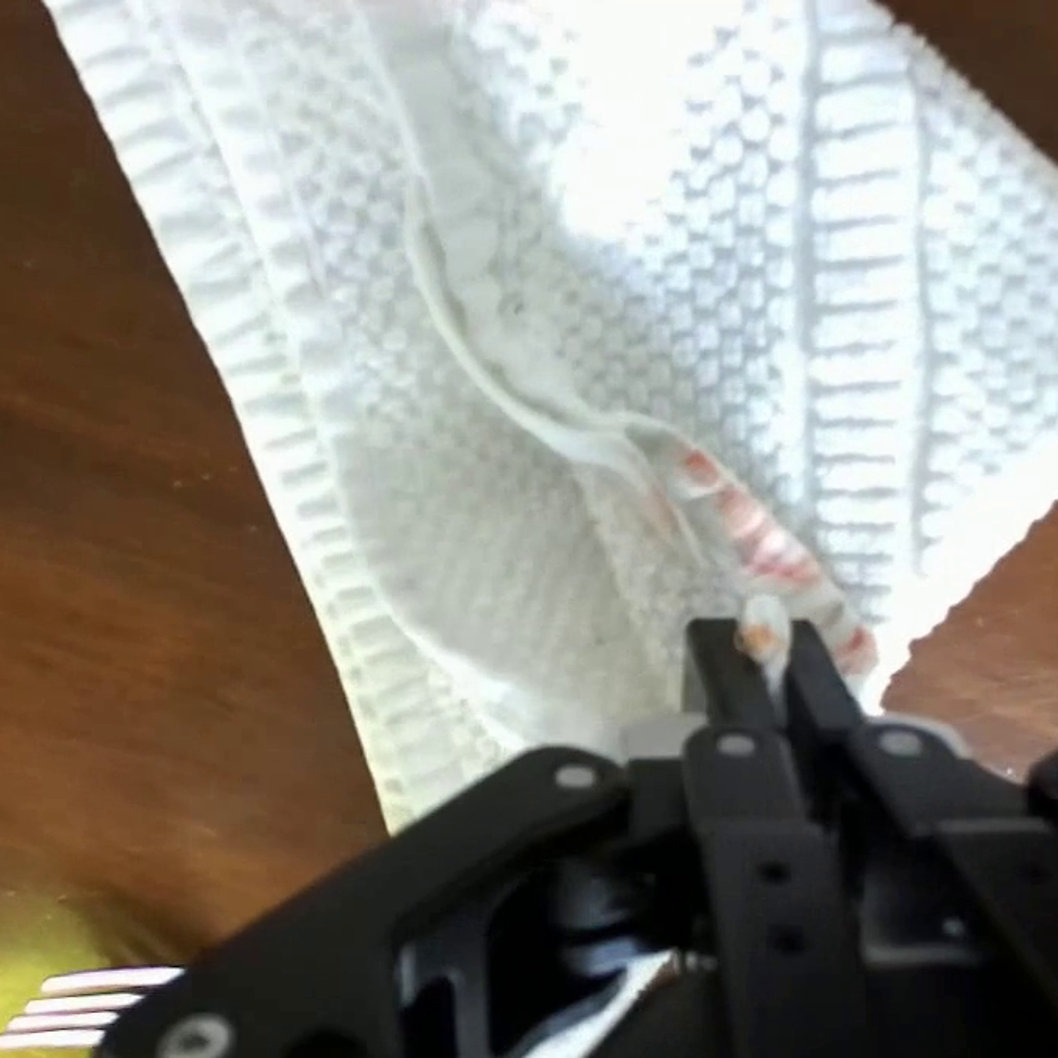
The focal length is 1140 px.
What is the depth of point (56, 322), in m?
0.18
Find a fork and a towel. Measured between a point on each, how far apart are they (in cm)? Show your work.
Fork: at (81, 1001), depth ≈ 23.4 cm
Towel: at (511, 515), depth ≈ 18.3 cm
Gap in the image plane ≈ 13.2 cm
Depth gap = 23.4 - 18.3 = 5.1 cm
Straight-line distance = sqrt(gap in the image plane^2 + depth gap^2) = sqrt(13.2^2 + 5.1^2) = 14.2 cm
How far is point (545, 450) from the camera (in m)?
0.18
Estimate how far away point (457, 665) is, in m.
0.18
